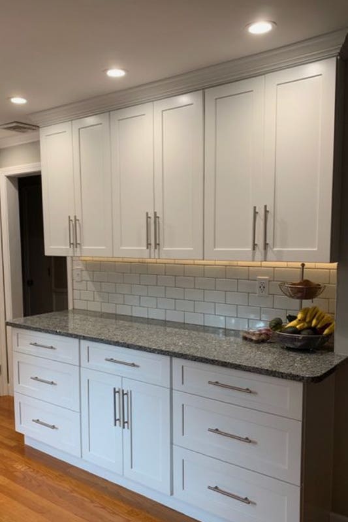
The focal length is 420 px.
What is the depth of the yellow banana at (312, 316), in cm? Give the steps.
Endpoints: (316, 306), (307, 323)
True size ≈ 10.2 cm
Size in pixels = √((316 - 307)² + (323 - 306)²) = 19 px
Distance from the camera = focal length · true size / size in pixels = 420 · 10.2 / 19 = 225.5 cm
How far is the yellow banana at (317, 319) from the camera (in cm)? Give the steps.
Endpoints: (322, 310), (312, 327)
True size ≈ 10.2 cm
Size in pixels = √((322 - 312)² + (327 - 310)²) = 20 px
Distance from the camera = focal length · true size / size in pixels = 420 · 10.2 / 20 = 214.2 cm
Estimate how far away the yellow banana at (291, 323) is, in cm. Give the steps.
Endpoints: (284, 328), (298, 321)
True size ≈ 8.4 cm
Size in pixels = √((298 - 284)² + (328 - 321)²) = 16 px
Distance from the camera = focal length · true size / size in pixels = 420 · 8.4 / 16 = 220.5 cm
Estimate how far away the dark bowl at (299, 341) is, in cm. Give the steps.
Endpoints: (274, 337), (329, 340)
True size ≈ 27.9 cm
Size in pixels = √((329 - 274)² + (340 - 337)²) = 55 px
Distance from the camera = focal length · true size / size in pixels = 420 · 27.9 / 55 = 213.1 cm
